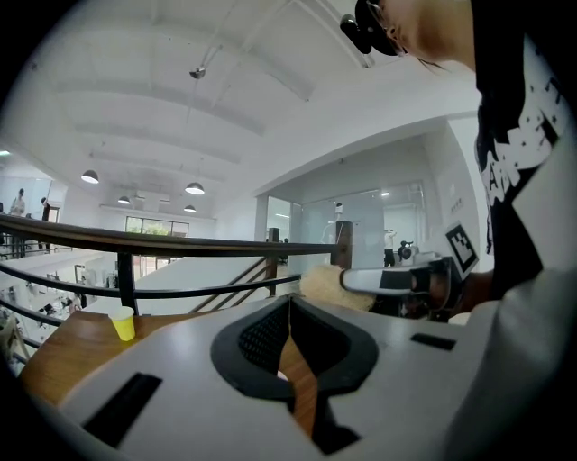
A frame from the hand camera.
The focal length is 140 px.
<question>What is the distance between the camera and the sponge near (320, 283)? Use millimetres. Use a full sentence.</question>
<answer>Seen from the camera, the sponge near (320, 283) lies at a depth of 169 mm.</answer>
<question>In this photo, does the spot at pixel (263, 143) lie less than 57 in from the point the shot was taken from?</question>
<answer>no</answer>
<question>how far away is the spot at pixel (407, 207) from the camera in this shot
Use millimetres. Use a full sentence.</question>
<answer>From the viewpoint of this photo, the spot at pixel (407, 207) is 2525 mm away.</answer>
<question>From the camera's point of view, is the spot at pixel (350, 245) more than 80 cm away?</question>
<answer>yes</answer>
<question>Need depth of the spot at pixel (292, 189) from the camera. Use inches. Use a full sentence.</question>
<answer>The spot at pixel (292, 189) has a depth from the camera of 160.9 in.</answer>
